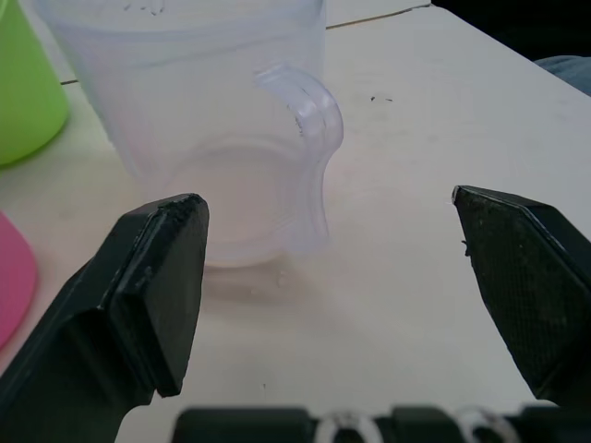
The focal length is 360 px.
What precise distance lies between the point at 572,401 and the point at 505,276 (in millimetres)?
24

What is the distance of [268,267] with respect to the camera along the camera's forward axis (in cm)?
15.5

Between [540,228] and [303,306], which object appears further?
[303,306]

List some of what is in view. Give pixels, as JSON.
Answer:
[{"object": "cup", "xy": [208, 138]}]

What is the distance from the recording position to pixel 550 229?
0.07 m

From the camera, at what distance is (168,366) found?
65 mm

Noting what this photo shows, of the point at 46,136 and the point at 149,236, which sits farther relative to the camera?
the point at 46,136

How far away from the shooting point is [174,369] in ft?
0.22

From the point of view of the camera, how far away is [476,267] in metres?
0.09

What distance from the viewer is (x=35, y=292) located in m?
0.15

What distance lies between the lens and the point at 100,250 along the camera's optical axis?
6.3cm

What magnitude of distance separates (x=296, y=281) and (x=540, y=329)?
0.318 ft

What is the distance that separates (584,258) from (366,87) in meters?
0.21

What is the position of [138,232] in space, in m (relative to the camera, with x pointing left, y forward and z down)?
(0.029, 0.066, 0.002)

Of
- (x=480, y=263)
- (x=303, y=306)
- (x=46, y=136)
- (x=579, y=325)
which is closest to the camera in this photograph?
(x=579, y=325)

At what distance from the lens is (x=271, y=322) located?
141 mm

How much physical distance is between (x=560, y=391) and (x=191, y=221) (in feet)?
0.26

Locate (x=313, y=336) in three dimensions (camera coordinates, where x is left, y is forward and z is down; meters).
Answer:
(-0.007, 0.137, 0.044)
